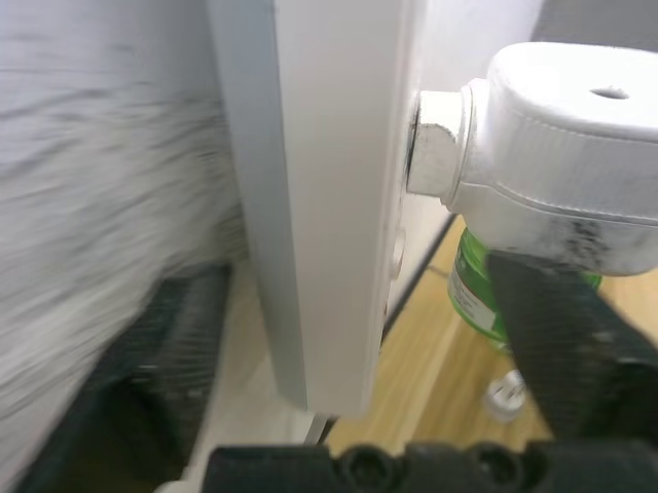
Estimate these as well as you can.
Between the point at (236, 124) and the point at (275, 270), the one more in the foreground is the point at (236, 124).
Between the point at (306, 49) and the point at (221, 317), the one more in the foreground is the point at (306, 49).
Between the point at (390, 147) and the point at (422, 335), the one more in the foreground is the point at (390, 147).
A string stretched from the point at (422, 335) to the point at (275, 270) would measure 29.1 centimeters.
The depth of the point at (411, 319) is 37.8 centimeters.
Straight-line distance, the point at (306, 49) to the point at (390, 147): 2.2 centimeters.
